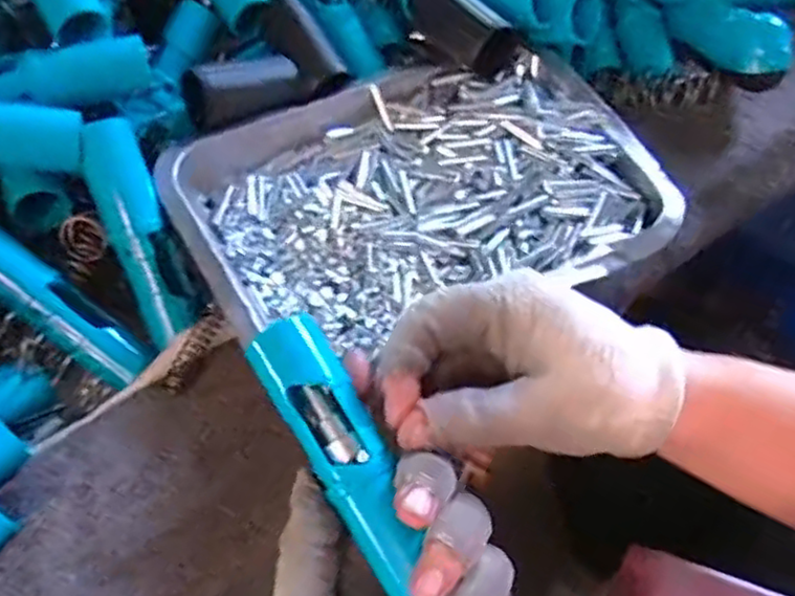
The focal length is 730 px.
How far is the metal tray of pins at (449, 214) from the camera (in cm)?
40.2
